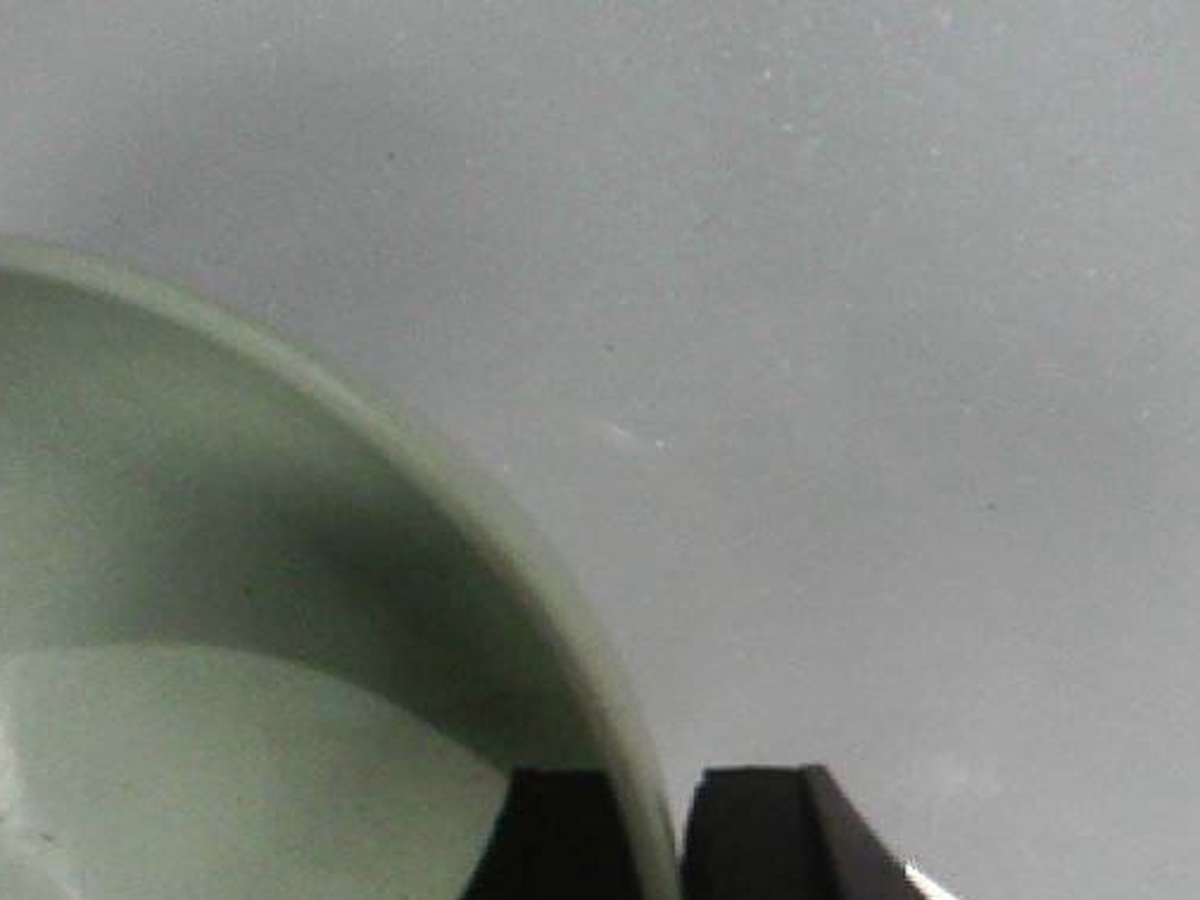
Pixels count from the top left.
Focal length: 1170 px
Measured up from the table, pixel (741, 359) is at 0.0 cm.
